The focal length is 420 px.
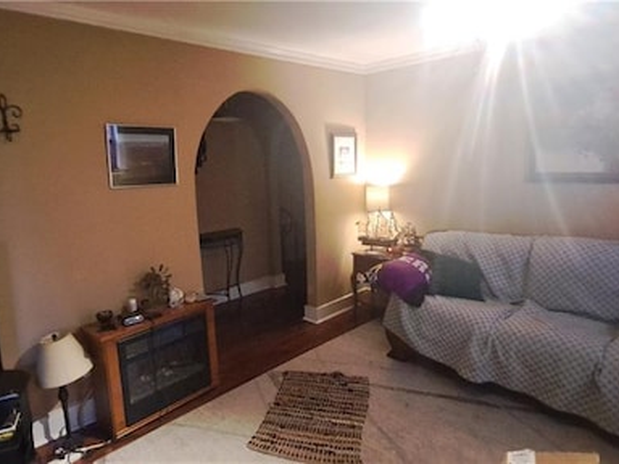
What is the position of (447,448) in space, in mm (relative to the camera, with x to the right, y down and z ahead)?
(671, 1069, 2136)

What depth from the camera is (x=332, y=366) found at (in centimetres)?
296

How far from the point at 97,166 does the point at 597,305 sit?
9.92 feet

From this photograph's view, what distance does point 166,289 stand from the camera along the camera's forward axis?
2.59 meters

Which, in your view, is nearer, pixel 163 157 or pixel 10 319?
pixel 10 319

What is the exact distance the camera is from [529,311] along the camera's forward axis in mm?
2682

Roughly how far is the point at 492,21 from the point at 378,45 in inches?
33.8

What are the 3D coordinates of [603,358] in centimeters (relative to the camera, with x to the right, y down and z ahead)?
(142, 62, 217)

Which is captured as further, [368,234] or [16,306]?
[368,234]

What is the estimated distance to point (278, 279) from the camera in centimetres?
491

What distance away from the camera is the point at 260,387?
270cm

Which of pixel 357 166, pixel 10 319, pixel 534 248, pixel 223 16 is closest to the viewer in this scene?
pixel 10 319

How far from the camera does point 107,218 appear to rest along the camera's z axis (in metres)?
2.35

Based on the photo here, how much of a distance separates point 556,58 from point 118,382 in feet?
11.3

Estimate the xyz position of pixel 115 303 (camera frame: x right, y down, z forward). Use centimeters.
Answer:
(-117, 43, 243)

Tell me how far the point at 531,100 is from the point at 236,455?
3016 millimetres

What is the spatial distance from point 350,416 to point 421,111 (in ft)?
8.35

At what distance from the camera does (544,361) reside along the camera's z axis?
233 cm

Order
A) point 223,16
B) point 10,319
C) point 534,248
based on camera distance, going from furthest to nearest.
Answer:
1. point 534,248
2. point 223,16
3. point 10,319

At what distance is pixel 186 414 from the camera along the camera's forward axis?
7.92 feet

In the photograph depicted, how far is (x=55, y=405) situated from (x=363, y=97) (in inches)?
136

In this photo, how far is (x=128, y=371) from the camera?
2232 millimetres

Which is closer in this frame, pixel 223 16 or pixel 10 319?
pixel 10 319
